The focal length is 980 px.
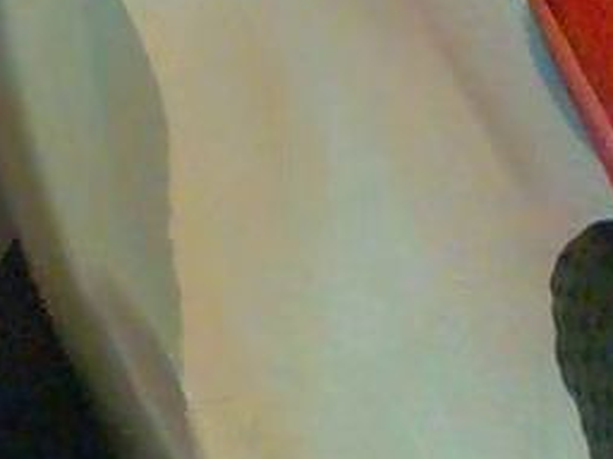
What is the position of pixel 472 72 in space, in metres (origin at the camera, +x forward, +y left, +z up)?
(0.233, -0.039, 0.037)

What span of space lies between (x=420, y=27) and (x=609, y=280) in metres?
0.136

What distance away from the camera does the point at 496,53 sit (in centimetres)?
24.8

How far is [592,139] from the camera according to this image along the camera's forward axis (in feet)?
0.876

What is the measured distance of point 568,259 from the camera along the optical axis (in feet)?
0.329

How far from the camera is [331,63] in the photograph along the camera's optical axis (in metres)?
0.176

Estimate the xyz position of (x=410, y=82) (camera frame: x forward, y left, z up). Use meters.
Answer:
(0.203, -0.021, 0.030)

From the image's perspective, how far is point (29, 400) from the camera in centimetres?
6.8

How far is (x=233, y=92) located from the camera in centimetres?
14.2

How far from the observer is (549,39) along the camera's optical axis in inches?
10.75

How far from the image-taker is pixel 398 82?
19.8 centimetres

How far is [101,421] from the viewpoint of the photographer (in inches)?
2.93

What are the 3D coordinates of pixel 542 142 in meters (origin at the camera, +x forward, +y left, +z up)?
(0.249, -0.060, 0.022)
